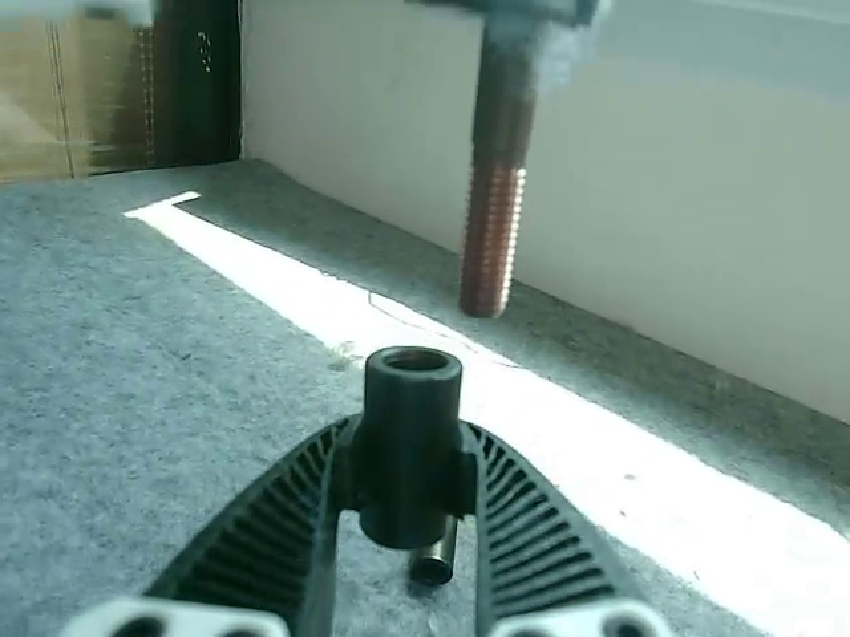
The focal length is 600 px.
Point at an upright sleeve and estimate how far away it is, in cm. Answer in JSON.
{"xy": [413, 425], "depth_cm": 10.4}
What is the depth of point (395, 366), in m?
0.113
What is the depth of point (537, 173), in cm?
52.0
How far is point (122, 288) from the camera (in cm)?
44.1
